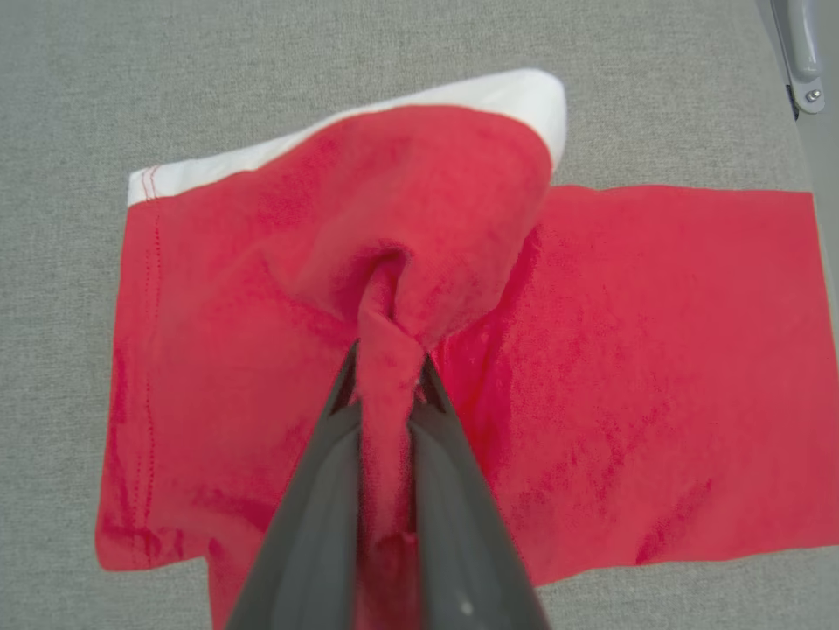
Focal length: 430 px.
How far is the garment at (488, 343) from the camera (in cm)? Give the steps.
Real size ≈ 34.1 cm
Endpoints: (109, 416), (822, 279)
Size in pixels = √((822 - 109)² + (416 - 279)²) = 726 px
Distance from the camera = focal length × real size / size in pixels = 430 × 34.1 / 726 = 20.2 cm
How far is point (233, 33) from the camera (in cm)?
23.3
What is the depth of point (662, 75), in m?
0.23
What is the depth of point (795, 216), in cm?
20.5
